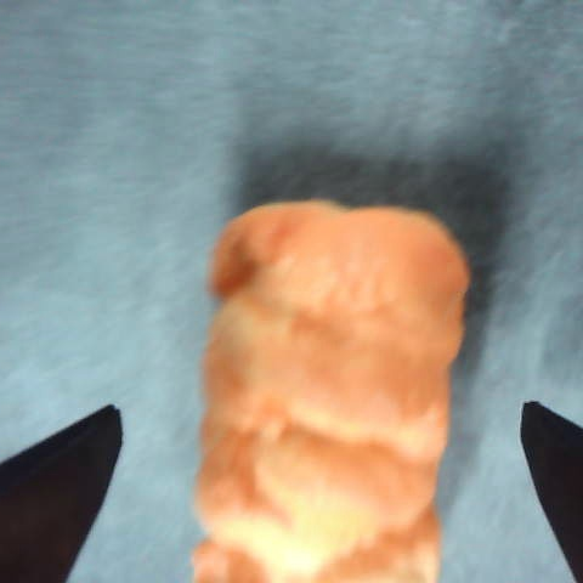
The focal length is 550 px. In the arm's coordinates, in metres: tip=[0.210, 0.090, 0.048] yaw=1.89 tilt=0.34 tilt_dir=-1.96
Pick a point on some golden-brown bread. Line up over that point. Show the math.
Golden-brown bread: at (328, 401)
Where the gripper would land: (325, 421)
Offset right in the image ≈ 0.005 m
Offset up in the image ≈ 0.011 m
Image right, in the arm's axes = (cos(yaw), sin(yaw)) = (cos(1.89), sin(1.89)) = (-0.314, 0.949)
Image up, in the arm's axes = (-sin(yaw), cos(yaw)) = (-0.949, -0.314)
Move = offset right × image right + offset up × image up = 0.005 × (-0.314, 0.949) + 0.011 × (-0.949, -0.314) = (-0.012, 0.001) m
Target = tip + move = (0.210, 0.090) + (-0.012, 0.001) = (0.198, 0.091) m
Length of the move = √((-0.012)² + 0.001²) = 0.012 m
Lined up before moving (within 0.02 m)? 0.012 < 0.02, so yes
